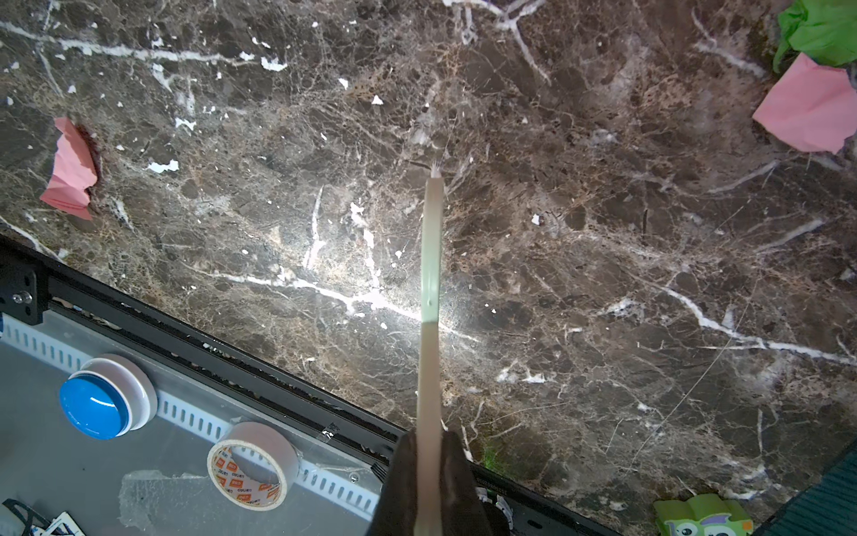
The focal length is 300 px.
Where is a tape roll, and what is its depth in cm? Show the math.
Position in the image: (251, 494)
Endpoints: (225, 496), (284, 438)
Span in pixels = sqrt((284 - 225)^2 + (496 - 438)^2) = 83 px
Real span: about 9.5 cm
Distance = focal length * real span / span in pixels = 300 * 9.5 / 83 = 34.3 cm
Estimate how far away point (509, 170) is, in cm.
23.0
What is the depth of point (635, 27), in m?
0.196
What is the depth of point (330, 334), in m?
0.291
